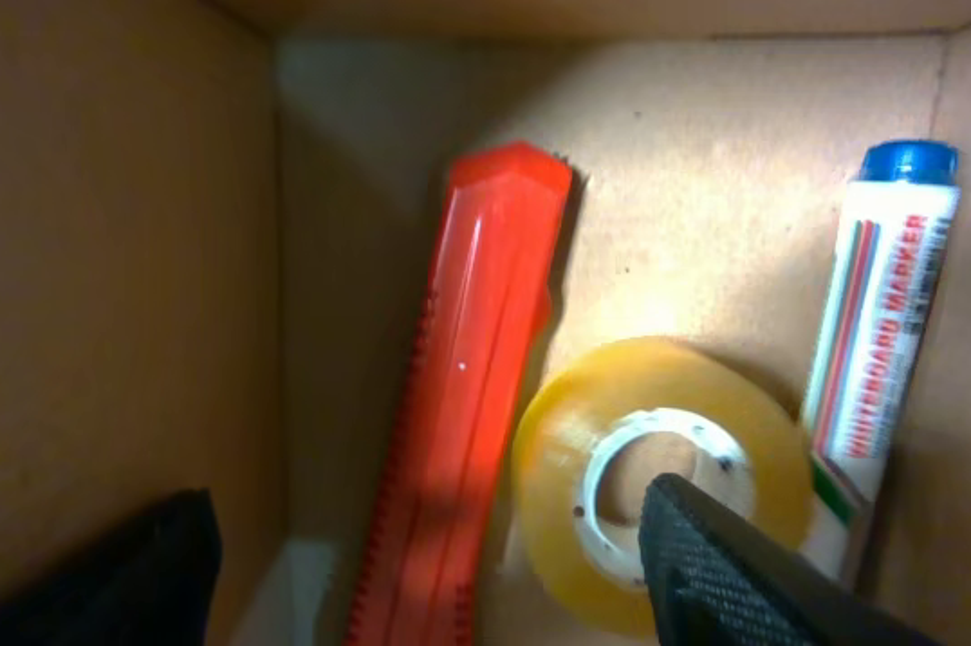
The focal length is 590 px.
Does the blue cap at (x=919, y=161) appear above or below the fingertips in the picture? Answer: above
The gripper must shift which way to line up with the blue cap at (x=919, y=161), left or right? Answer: right
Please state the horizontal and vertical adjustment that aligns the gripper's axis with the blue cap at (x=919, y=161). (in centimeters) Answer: right: 8.6 and up: 5.4
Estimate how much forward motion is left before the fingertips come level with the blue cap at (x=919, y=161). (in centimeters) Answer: 3.1
